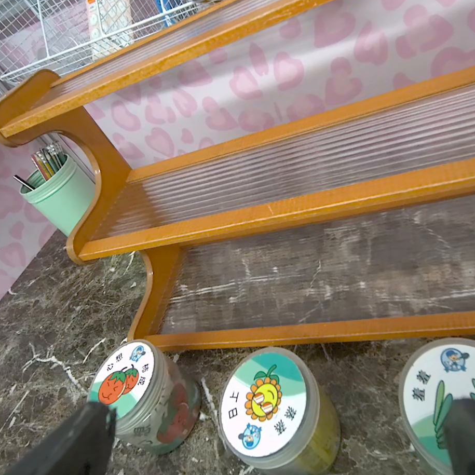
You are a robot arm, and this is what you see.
[request] Sanity check: how long is the sunflower jar at pixel <279, 423> really, in millimetres? Use a full sentence.
[reply] Tip to tip, the sunflower jar at pixel <279, 423> measures about 114 mm.
[request] Which one's further back, the sunflower jar at pixel <279, 423> or the mint-green metal pencil cup at pixel <61, 197>? Use a full sentence.
[reply] Of the sunflower jar at pixel <279, 423> and the mint-green metal pencil cup at pixel <61, 197>, the camera is farther from the mint-green metal pencil cup.
